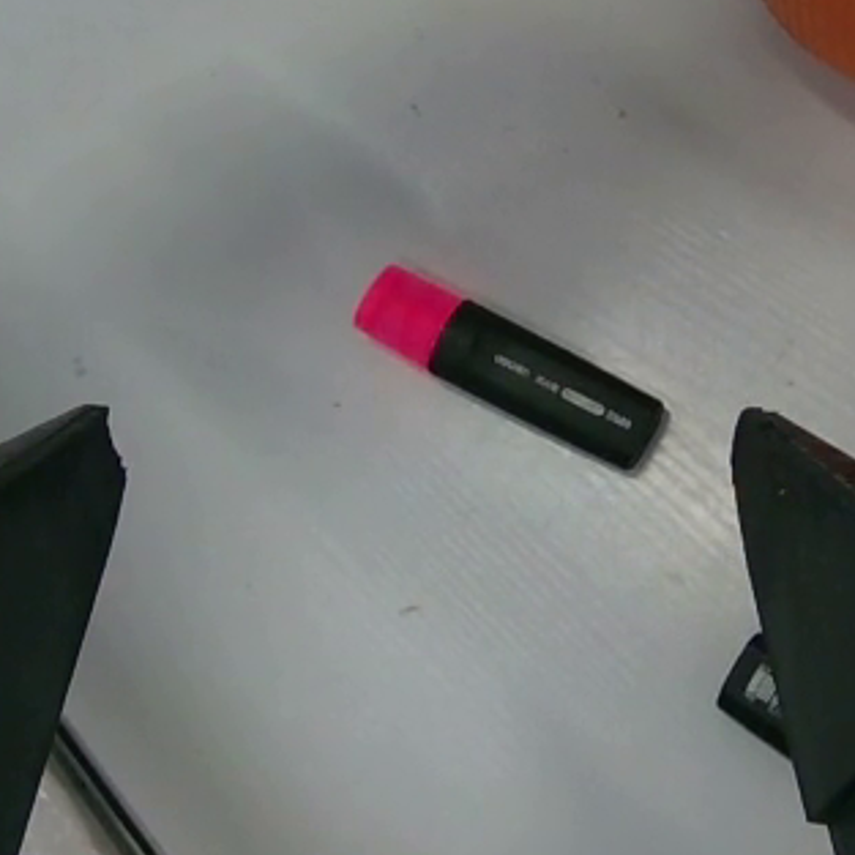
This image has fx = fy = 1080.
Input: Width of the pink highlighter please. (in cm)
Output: 2.5 cm
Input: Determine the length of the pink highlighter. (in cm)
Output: 10.6 cm
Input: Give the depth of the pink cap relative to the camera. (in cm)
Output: 35.1 cm
